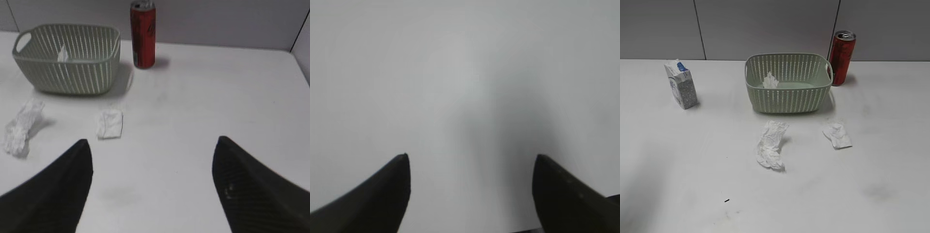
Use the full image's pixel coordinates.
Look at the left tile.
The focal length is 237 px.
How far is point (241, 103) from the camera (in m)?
0.51
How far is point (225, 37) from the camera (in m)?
0.66
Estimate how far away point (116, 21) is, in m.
0.67
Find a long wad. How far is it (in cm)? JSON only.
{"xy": [20, 128], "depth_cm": 43.1}
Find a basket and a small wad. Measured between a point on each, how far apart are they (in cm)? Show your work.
Basket: pixel (73, 73), depth ≈ 46.5 cm
Small wad: pixel (109, 124), depth ≈ 45.9 cm
Offset across the image ≈ 12.1 cm
Depth offset = 46.5 − 45.9 = 0.6 cm
Total distance = √(offset across the image² + depth offset²) = √(12.1² + 0.6²) = 12.1 cm
